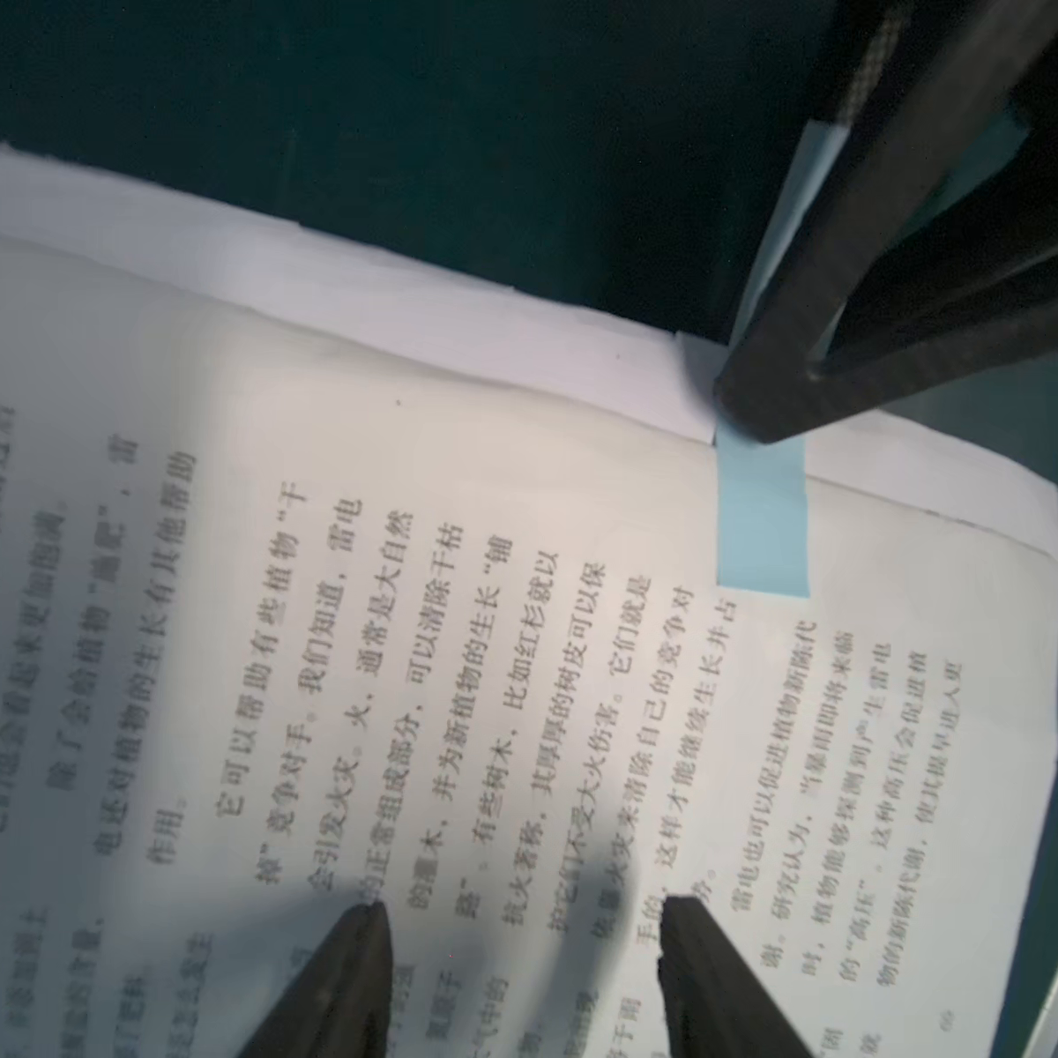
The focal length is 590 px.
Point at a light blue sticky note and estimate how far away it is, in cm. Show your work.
Location: (763, 475)
Edge pixels: (760, 444), (763, 592)
Size in pixels = sqrt((763 - 760)**2 + (592 - 444)**2) = 148 px
Real size ~ 2.6 cm
Depth = focal length * real size / size in pixels = 590 * 2.6 / 148 = 10.4 cm
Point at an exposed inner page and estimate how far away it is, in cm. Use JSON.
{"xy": [199, 626], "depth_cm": 9.4}
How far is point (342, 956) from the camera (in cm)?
7.7
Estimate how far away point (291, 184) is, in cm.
11.8
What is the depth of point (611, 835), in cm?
10.6
